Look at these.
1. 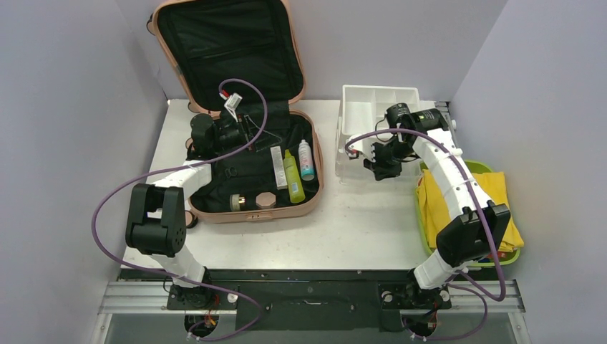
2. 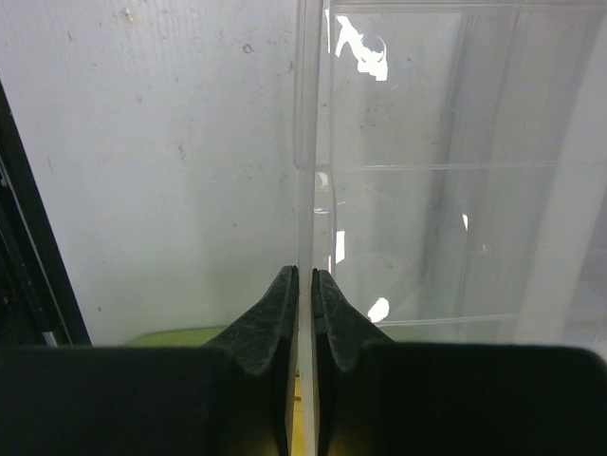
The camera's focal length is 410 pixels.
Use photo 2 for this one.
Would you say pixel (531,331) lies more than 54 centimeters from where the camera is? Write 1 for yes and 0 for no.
0
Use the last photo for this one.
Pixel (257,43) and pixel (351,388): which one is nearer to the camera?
pixel (351,388)
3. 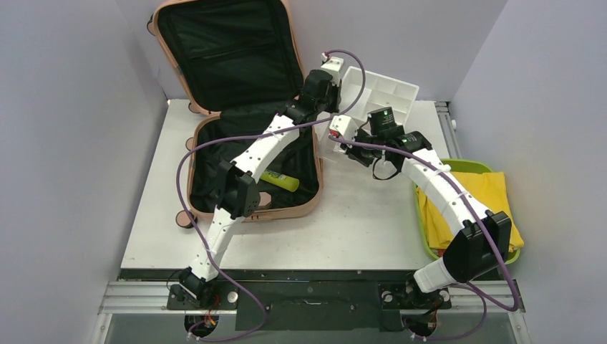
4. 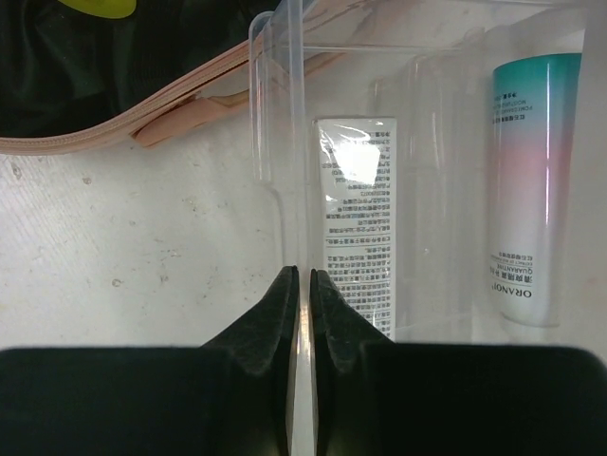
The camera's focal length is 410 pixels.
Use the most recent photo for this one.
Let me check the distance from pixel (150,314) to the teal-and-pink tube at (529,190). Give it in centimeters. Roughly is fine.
28
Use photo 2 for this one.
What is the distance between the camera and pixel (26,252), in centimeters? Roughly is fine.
35
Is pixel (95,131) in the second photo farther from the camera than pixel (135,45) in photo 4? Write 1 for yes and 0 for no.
1
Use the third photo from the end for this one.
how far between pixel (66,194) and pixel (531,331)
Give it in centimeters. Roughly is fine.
44
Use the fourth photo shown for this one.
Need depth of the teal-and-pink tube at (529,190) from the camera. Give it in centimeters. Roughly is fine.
19
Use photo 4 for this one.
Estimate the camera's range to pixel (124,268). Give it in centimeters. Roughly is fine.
31
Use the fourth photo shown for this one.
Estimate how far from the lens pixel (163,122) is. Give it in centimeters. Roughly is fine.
23
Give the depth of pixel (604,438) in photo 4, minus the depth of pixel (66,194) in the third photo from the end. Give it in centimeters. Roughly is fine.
-30
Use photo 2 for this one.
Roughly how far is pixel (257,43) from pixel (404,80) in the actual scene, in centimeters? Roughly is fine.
11
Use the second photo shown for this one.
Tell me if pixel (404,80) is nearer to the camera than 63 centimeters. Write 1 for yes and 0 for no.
1
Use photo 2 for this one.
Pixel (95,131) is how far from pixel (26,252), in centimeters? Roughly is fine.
13
